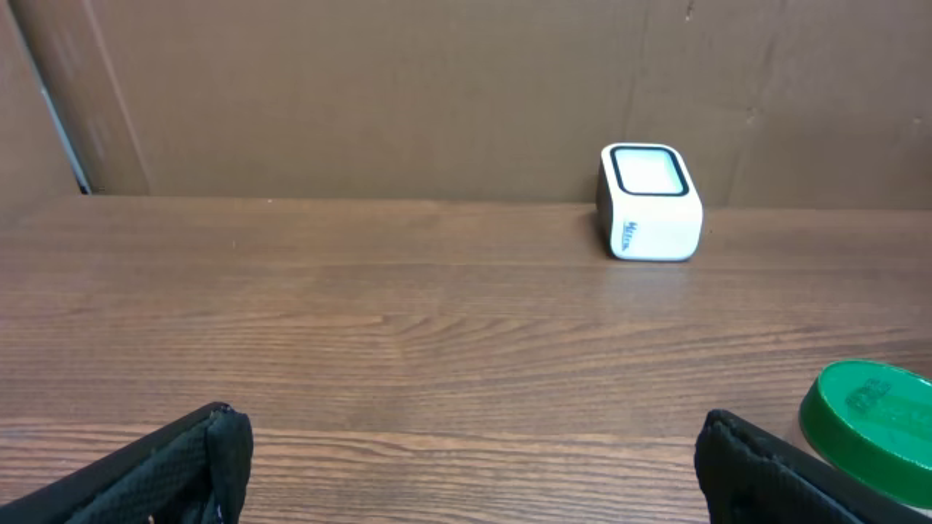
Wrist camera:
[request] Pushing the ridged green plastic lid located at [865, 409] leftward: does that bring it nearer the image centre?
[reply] Yes.
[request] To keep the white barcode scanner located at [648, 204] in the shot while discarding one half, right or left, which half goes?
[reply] Left.
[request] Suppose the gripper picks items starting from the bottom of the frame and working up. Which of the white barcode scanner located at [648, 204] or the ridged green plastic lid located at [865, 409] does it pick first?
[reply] The ridged green plastic lid.
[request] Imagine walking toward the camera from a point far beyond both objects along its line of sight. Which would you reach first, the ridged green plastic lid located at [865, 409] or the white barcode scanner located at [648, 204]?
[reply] The white barcode scanner.
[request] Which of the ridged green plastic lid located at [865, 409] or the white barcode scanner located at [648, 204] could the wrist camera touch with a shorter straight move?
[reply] The ridged green plastic lid.
